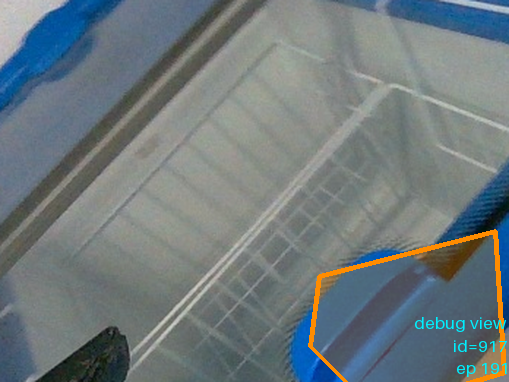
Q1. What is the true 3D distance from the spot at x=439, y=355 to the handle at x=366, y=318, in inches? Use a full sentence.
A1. The real-world distance between the spot at x=439, y=355 and the handle at x=366, y=318 is approximately 1.2 in.

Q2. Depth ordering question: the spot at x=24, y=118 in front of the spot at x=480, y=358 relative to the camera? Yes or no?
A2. no

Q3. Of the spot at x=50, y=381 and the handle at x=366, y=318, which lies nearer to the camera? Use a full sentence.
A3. Of the spot at x=50, y=381 and the handle at x=366, y=318, the shallower in depth is the spot at x=50, y=381.

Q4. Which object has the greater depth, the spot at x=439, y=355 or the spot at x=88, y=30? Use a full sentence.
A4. Of the spot at x=439, y=355 and the spot at x=88, y=30, the one with the larger depth is the spot at x=88, y=30.

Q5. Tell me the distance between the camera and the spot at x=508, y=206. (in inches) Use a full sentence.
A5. Seen from the camera, the spot at x=508, y=206 lies at a depth of 8.6 in.

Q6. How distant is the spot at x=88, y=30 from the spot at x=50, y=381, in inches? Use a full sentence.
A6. The distance from the spot at x=50, y=381 to the spot at x=88, y=30 is 21.8 in.

